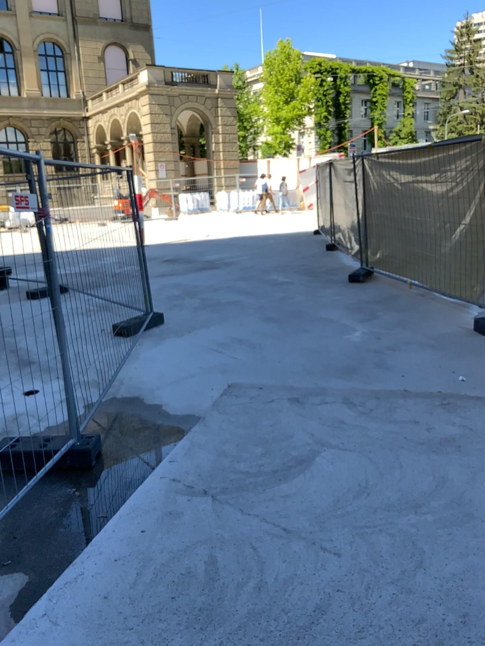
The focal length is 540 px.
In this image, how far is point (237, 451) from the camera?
3.42 metres

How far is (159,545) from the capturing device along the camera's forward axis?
2.46 m

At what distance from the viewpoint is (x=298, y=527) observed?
2557mm

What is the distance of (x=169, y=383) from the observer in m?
4.83

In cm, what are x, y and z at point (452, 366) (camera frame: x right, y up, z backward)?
(183, -39, -476)

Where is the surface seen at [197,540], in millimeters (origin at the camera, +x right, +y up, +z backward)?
(-212, -999, -2482)

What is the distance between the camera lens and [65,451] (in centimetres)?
355

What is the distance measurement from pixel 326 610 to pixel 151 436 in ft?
7.16

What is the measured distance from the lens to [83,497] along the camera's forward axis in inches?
125

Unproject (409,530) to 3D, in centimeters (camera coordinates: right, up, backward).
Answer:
(76, -96, -250)

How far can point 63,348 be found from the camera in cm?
343

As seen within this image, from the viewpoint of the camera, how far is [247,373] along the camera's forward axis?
4914 millimetres

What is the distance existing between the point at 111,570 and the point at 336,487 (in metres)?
1.23

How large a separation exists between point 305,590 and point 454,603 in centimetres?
55

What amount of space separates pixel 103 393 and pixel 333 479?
7.88 ft

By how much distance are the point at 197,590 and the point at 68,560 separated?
842 mm

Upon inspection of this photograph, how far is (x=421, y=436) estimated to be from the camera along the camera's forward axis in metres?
3.47
